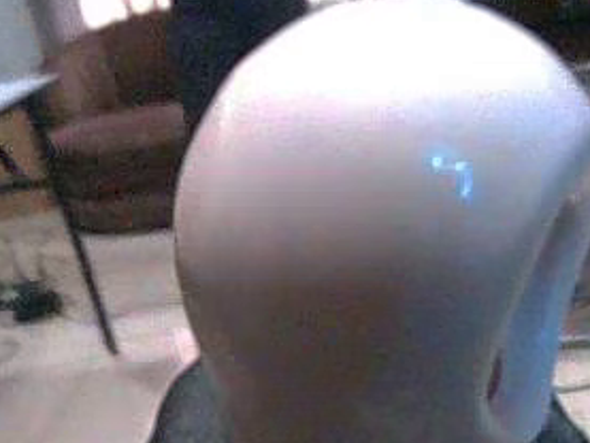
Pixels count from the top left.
Q: I'd like the distance from the camera to pixel (537, 392). In metres, please.
A: approx. 0.060 metres
Q: What depth does the camera see pixel (539, 375) at in metres?
A: approx. 0.060 metres
Q: How far would I have to move to get from pixel (341, 22) to pixel (211, 437) in a straight line in metres?
A: approx. 0.033 metres
Q: How far is it from pixel (179, 416) over to pixel (537, 392) in metres?
A: approx. 0.029 metres
Q: Between pixel (295, 47) and pixel (522, 45), what's the distance in metres?
A: approx. 0.017 metres
Q: distance from camera to pixel (295, 47) in metres?
A: approx. 0.068 metres
